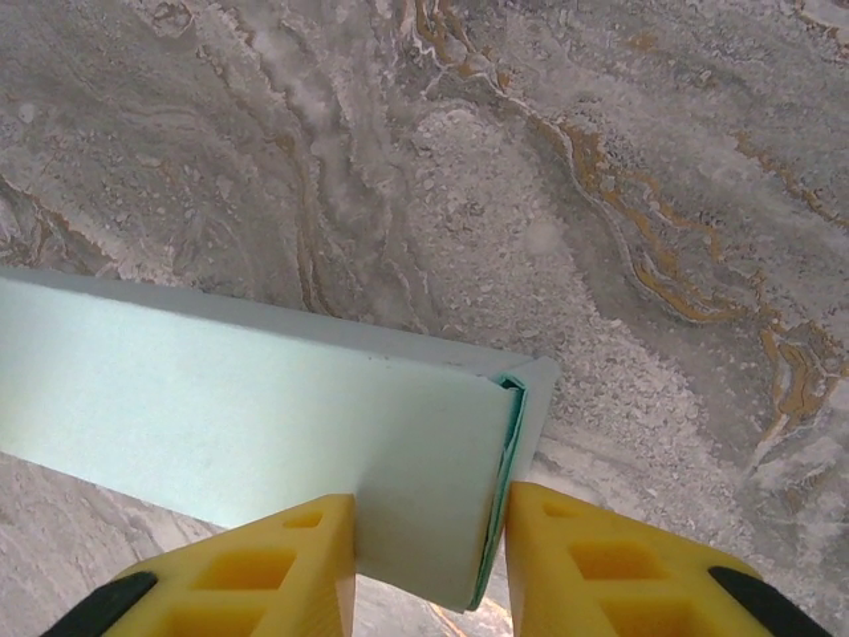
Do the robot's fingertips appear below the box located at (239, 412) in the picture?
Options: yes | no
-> yes
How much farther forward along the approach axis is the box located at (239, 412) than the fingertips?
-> 15 mm
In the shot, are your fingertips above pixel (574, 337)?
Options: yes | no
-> no
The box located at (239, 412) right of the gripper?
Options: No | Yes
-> No
